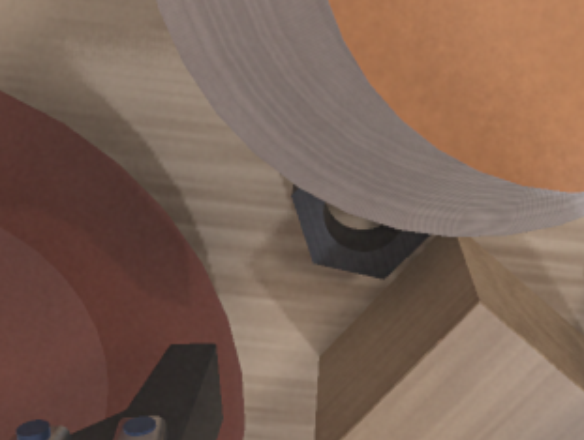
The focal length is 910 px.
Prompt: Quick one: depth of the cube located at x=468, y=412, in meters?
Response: 0.16 m

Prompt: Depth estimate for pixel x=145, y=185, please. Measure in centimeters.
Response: 19 cm

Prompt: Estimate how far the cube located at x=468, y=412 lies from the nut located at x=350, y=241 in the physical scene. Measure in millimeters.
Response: 45 mm

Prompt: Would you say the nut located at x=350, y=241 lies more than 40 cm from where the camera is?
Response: No

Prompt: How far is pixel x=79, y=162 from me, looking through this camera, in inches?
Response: 7 in

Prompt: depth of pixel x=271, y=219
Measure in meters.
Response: 0.20 m

